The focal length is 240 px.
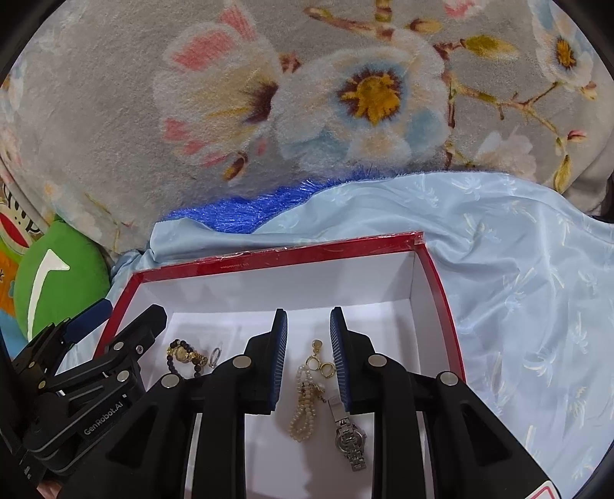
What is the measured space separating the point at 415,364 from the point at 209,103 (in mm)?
334

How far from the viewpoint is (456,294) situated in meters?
0.20

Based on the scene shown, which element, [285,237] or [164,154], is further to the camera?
[164,154]

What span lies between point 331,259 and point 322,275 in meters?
0.02

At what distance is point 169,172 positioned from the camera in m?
0.29

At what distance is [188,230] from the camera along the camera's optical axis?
0.30m

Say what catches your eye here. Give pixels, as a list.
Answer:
- pearl strand (302, 407)

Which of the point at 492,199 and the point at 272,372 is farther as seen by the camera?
the point at 492,199

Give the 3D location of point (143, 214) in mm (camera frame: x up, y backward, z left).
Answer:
(77, -345, 293)

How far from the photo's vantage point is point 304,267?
7.87 inches

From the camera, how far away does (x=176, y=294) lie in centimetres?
25.8

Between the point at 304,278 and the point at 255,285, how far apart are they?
0.165 ft

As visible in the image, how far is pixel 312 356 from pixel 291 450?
92 mm

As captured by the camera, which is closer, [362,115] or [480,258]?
[480,258]

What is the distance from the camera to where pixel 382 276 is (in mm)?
199

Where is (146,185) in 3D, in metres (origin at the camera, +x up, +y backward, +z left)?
(0.114, -0.300, 0.255)

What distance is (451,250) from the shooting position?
0.20 m

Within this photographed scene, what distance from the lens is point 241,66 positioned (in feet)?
0.57
